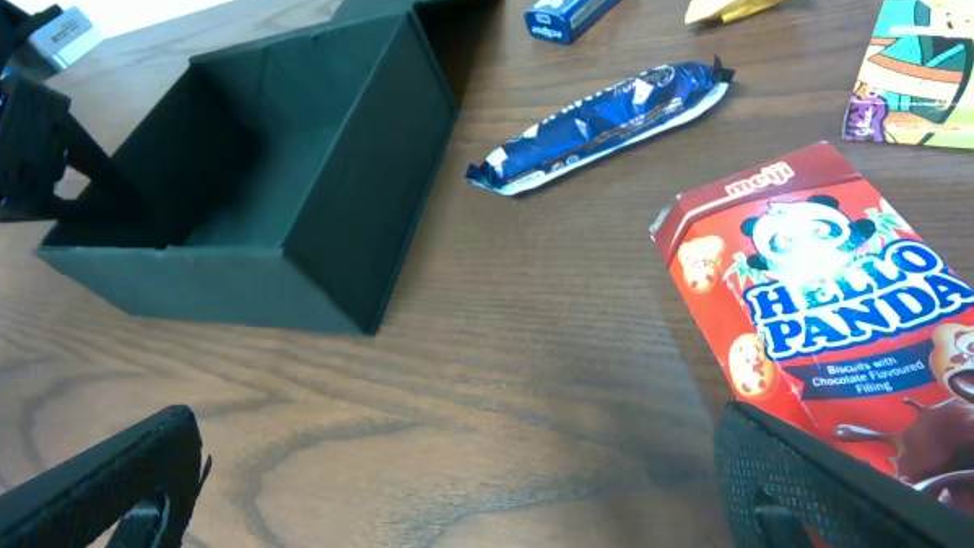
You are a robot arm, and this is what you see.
1. Please report the up or down distance, in the wrist camera image, between the gripper's pointing line and the small blue packet at (x=646, y=106).
up: 2.6 cm
2. Along the direction of approach, how far does the small blue packet at (x=646, y=106) lie ahead of the tips?
21.2 cm
3. Tell me how far into the scene the Hello Panda box at (x=831, y=303) sits, measured from the camera.
16.4 cm
